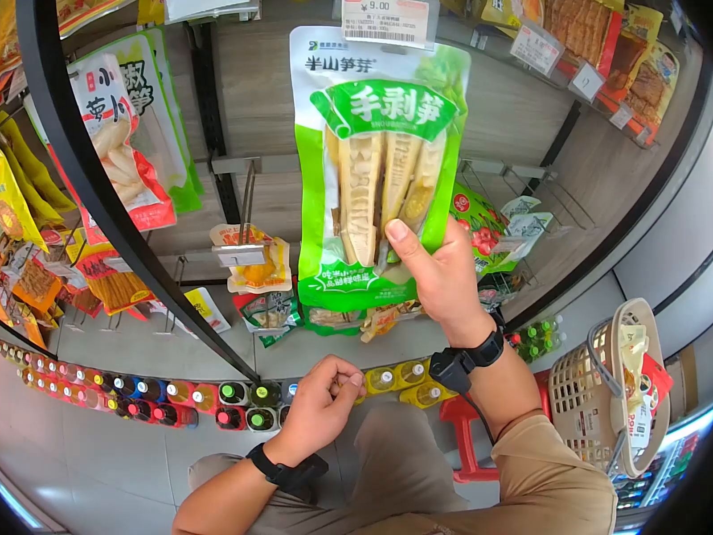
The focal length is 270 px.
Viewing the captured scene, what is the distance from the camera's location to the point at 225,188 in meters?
0.526

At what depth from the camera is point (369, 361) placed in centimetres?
85.8

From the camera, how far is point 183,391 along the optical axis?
0.607 metres

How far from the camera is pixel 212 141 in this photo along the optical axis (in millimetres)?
421

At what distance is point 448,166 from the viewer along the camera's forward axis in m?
0.218

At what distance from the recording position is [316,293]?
0.283m

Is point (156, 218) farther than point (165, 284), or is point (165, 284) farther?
point (156, 218)

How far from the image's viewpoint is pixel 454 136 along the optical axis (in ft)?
0.653

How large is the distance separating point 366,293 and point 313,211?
0.107 meters

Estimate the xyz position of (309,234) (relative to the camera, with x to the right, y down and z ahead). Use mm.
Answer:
(-44, -31, 254)

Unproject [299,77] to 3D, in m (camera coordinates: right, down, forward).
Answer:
(-0.037, -0.127, 0.149)

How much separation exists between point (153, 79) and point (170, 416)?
783 mm

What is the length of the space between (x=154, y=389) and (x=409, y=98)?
0.891 meters

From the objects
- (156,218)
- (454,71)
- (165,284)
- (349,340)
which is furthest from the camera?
(349,340)

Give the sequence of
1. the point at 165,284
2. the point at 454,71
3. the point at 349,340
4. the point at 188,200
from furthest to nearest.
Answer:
the point at 349,340, the point at 188,200, the point at 165,284, the point at 454,71

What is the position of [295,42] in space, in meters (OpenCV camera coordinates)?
(-0.037, -0.145, 0.129)

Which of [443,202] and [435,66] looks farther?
[443,202]

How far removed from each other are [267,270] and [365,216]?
281 millimetres

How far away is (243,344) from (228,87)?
27.34 inches

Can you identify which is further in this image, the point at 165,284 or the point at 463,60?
the point at 165,284

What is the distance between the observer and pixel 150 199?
9.28 inches

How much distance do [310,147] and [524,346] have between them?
1145 mm

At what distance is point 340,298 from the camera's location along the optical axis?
0.956ft
